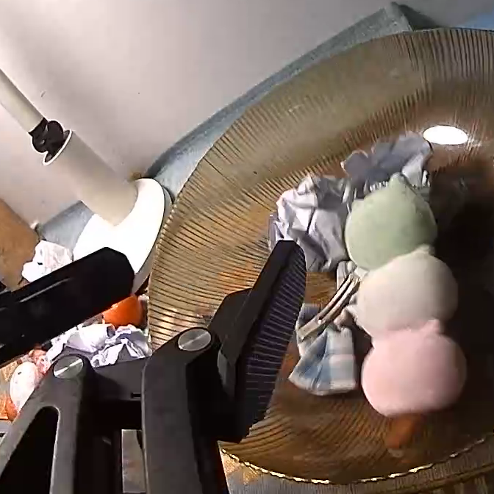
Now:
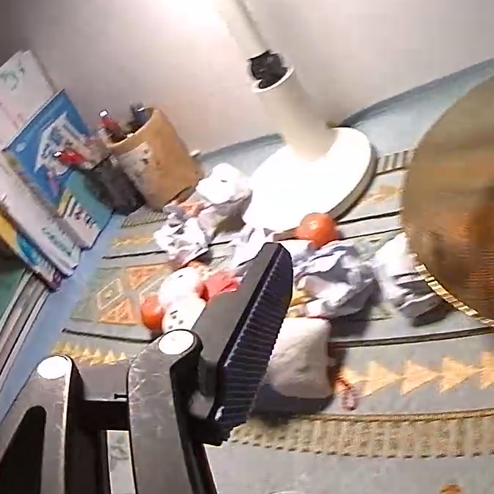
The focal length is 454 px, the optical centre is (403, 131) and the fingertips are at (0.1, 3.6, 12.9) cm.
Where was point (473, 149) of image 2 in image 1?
[236, 203]
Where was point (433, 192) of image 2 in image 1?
[200, 260]
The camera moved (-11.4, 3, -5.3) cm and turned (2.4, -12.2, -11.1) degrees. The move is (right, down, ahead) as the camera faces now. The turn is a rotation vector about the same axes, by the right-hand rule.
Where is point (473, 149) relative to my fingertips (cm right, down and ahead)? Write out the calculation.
In image 1: (236, 203)
Lens distortion: large, but it has little effect on this depth
With the camera's turn undone = (236, 203) rotated by (-2.4, 12.2, 11.1) degrees = (326, 195)
Shift in x = 326 - 473 = -147 px
Pixels from centre = 326 - 403 = -77 px
Depth = (focal length * move right - pixels from centre * move ahead) / shift = (454 * (-11.4) - (-77) * (-5.3)) / (-147) = (-5175.6 - 408.1) / (-147) = -5583.7 / (-147) = 38.0 cm
Right of the camera = (x - centre x) * depth / focal length = (473 - 403) * 38.0 / 454 = 5.9 cm
Down from the camera = (y - centre y) * depth / focal length = (149 - 131) * 38.0 / 454 = 1.5 cm
From the fingertips = (right, down, depth) - fingertips = (5.9, 1.5, 38.0) - (0.1, 3.6, 12.9) = (5.8, -2.1, 25.1) cm
Would closing now pinch that exact spot? no
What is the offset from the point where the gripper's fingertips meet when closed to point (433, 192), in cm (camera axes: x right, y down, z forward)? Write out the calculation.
In image 1: (200, 260)
Lens distortion: too large to triangulate
Depth by eye ~ 33.0 cm
Right of the camera = (x - centre x) * depth / focal length = (433 - 403) * 33.0 / 454 = 2.2 cm
Down from the camera = (y - centre y) * depth / focal length = (192 - 131) * 33.0 / 454 = 4.4 cm
From the fingertips = (right, down, depth) - fingertips = (2.2, 4.4, 33.0) - (0.1, 3.6, 12.9) = (2.1, 0.8, 20.1) cm
Would closing now pinch that exact spot? no
